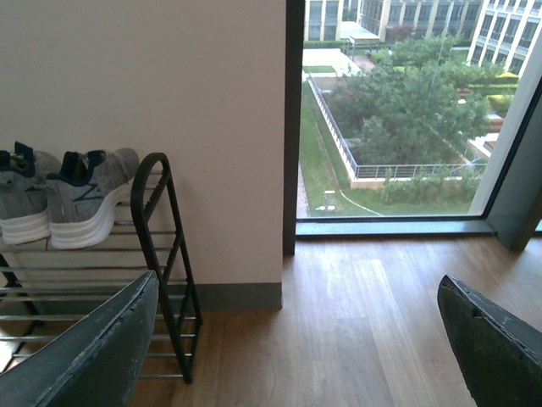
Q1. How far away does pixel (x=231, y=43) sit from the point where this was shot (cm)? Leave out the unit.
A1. 54.9

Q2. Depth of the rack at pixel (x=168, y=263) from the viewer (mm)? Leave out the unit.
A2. 674

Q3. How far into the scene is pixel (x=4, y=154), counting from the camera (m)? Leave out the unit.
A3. 0.524

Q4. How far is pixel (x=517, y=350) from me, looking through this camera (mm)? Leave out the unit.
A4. 71

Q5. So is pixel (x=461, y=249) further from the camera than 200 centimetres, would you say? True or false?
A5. false

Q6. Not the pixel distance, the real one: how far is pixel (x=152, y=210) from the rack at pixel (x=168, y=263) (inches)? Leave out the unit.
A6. 6.6

